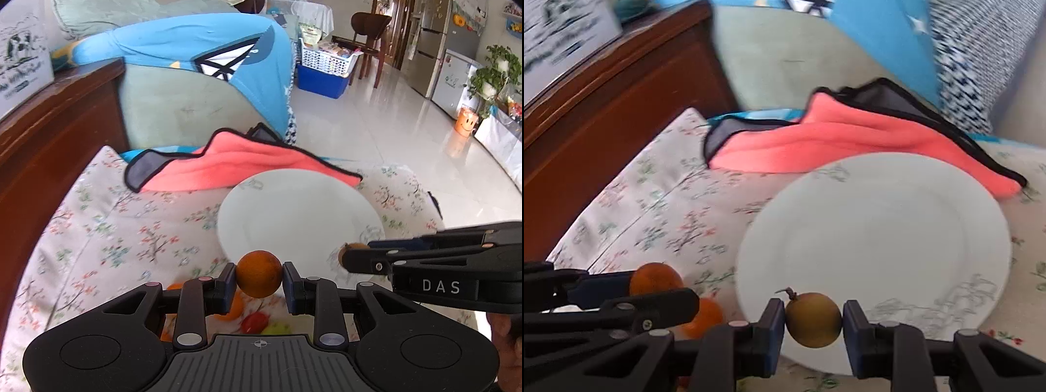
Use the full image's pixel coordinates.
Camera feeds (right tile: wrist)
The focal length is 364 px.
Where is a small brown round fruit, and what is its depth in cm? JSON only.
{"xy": [814, 320], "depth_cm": 13.6}
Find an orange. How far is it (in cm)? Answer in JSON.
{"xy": [655, 278], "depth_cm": 18.3}
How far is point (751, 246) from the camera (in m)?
0.294
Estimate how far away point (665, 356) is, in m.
0.079
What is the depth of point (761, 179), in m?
0.382
